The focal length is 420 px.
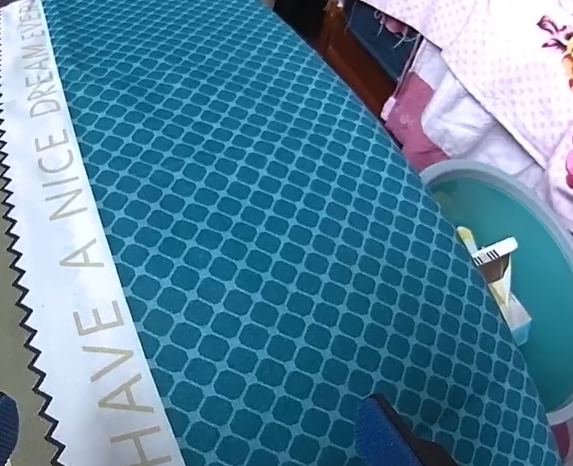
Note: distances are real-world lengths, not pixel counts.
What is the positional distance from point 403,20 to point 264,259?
1.891 ft

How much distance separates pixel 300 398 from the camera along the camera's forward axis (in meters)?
0.16

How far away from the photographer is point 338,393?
0.16 m

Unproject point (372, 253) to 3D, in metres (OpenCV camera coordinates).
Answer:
(0.044, 0.009, 0.209)

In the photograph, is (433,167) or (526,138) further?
(526,138)

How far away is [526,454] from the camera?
0.548ft

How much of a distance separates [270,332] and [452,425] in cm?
9.6

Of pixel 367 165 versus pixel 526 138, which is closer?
pixel 367 165

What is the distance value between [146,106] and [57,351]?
15.4 centimetres

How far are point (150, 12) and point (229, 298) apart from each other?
267 mm

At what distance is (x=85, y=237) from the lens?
0.573 feet

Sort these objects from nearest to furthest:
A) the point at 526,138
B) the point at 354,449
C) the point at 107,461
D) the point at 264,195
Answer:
1. the point at 107,461
2. the point at 354,449
3. the point at 264,195
4. the point at 526,138

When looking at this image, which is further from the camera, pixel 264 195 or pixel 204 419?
pixel 264 195

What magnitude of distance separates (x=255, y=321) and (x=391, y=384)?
2.61 inches

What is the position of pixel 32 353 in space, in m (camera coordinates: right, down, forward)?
(-0.099, 0.047, 0.139)

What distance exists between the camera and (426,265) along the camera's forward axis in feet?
0.70

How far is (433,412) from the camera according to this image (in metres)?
0.17

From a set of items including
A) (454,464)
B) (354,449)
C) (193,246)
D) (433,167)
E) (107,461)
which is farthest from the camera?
(433,167)

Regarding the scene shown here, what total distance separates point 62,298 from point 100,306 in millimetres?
18

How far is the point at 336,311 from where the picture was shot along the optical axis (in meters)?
0.18

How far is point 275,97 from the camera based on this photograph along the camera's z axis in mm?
265

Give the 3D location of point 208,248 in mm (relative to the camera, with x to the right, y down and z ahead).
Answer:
(-35, 7, 186)

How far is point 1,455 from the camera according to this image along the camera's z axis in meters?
0.08
